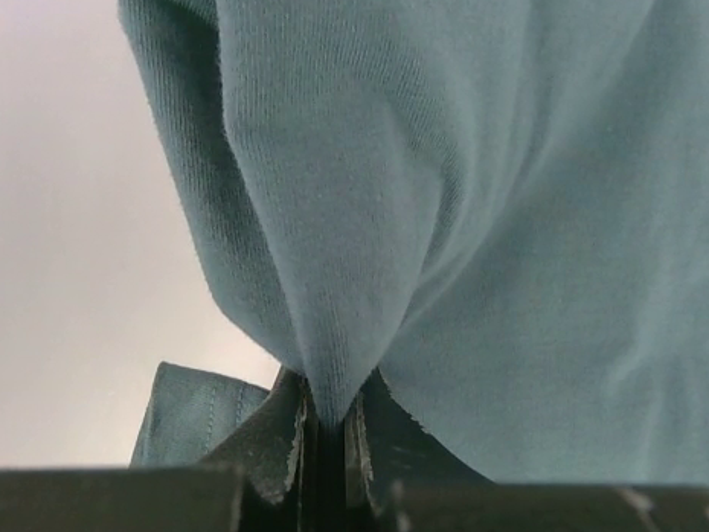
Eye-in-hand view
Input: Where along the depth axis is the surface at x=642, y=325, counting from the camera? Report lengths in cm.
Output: Maybe 19.0 centimetres.
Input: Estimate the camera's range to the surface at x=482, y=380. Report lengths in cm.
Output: 17.1 centimetres, roughly.
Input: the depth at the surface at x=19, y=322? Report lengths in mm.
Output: The camera is 212 millimetres from the surface at x=19, y=322.
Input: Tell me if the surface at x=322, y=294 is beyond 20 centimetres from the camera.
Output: No.
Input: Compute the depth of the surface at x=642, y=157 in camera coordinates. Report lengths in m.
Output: 0.179 metres.
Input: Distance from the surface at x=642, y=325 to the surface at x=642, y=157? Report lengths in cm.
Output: Approximately 5.2 centimetres.
